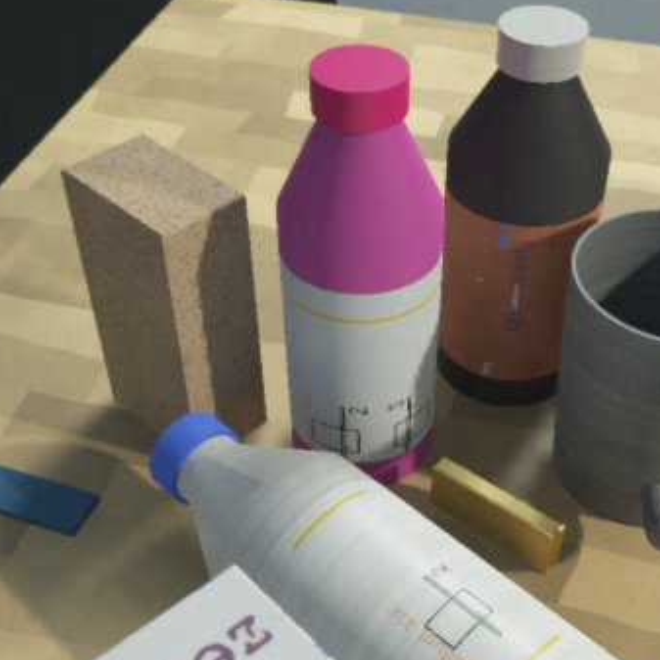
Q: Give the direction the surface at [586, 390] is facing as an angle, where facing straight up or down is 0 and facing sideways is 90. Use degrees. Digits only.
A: 87
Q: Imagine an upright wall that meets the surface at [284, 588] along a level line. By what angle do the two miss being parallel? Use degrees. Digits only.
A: 39
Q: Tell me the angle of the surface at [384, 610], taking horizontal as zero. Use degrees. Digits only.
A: 26
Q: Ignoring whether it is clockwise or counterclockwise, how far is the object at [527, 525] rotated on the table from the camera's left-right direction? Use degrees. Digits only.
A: 41
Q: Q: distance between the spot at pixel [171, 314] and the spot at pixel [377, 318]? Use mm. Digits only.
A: 70
